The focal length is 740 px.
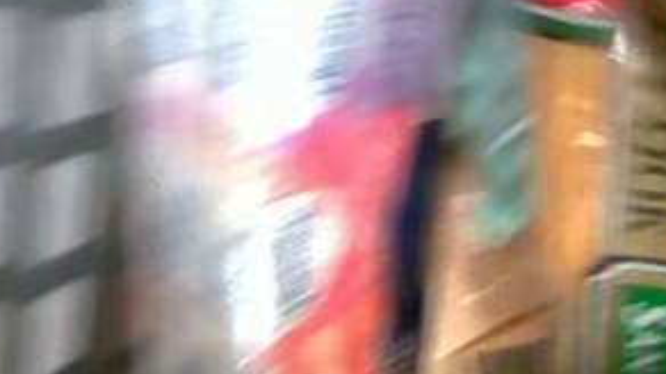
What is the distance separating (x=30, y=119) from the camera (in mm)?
184

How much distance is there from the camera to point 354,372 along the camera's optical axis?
21.6 cm

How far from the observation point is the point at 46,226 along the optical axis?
19.6cm

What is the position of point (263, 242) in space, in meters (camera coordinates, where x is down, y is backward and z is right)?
(0.014, -0.189, -0.016)

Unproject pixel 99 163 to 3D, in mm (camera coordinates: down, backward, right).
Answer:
(-6, -198, -58)

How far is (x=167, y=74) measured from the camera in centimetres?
18.6

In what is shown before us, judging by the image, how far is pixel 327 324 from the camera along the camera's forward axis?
20.4 centimetres

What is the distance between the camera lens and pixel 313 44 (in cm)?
17.8

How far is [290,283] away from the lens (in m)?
0.194

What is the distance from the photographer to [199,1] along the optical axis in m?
0.176

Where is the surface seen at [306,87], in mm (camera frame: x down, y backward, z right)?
(-24, -180, -6)

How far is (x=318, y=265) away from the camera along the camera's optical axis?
0.644ft
